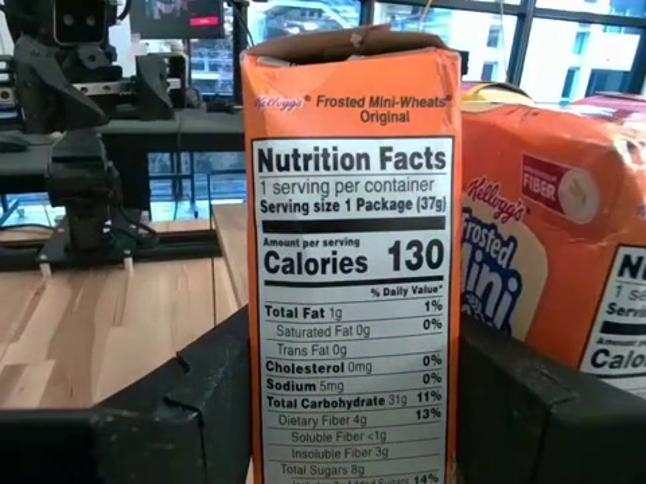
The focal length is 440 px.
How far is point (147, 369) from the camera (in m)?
0.421
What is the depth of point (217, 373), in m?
0.069
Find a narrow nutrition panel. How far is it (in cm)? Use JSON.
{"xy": [349, 335], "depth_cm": 7.9}
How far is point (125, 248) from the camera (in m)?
0.631
